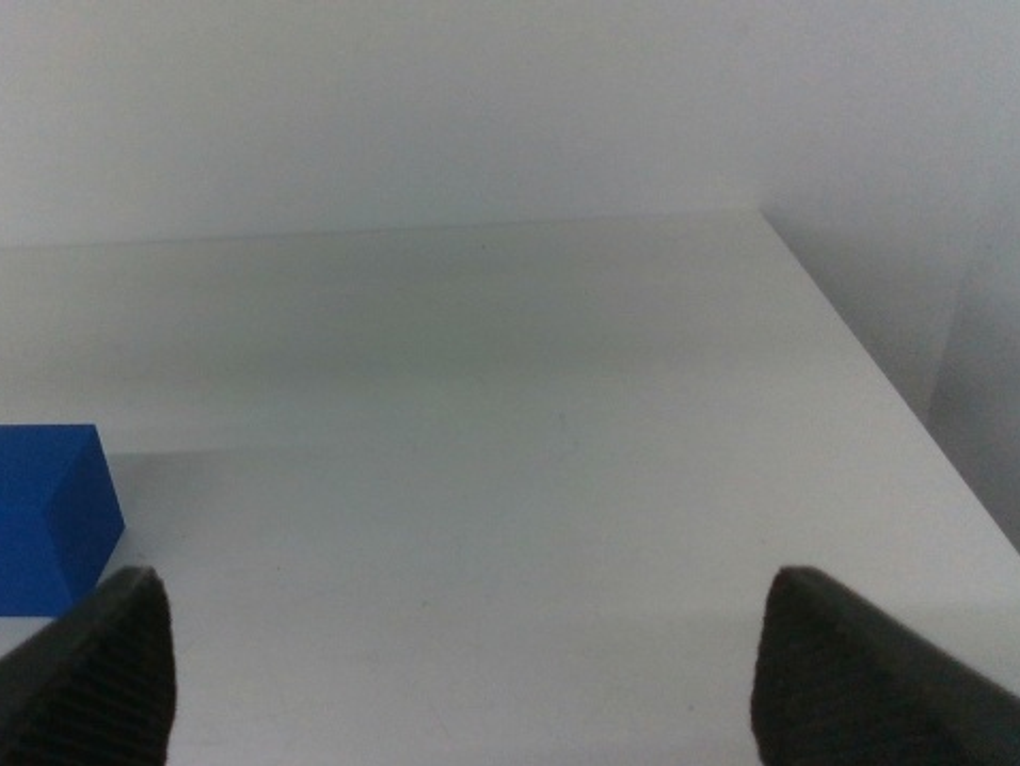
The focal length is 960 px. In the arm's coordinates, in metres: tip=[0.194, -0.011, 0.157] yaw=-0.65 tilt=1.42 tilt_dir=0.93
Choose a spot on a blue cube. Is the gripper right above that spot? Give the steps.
Blue cube: pixel (13, 508)
Where the gripper would land: below the picture
Gap right in the picture ≈ -0.143 m
Gap up in the picture ≈ 0.165 m
Picture right, in the arm's axes = (cos(yaw), sin(yaw)) = (cos(-0.65), sin(-0.65)) = (0.796, -0.605)
Picture up, in the arm's axes = (-sin(yaw), cos(yaw)) = (0.605, 0.796)
Move = gap right × picture right + gap up × picture up = -0.143 × (0.796, -0.605) + 0.165 × (0.605, 0.796) = (-0.014, 0.218) m
New position = tip + move = (0.194, -0.011) + (-0.014, 0.218) = (0.180, 0.207) m
Length of the move = √((-0.014)² + 0.218²) = 0.218 m
Lined up (within 0.02 m)? 0.218 ≥ 0.02, so no
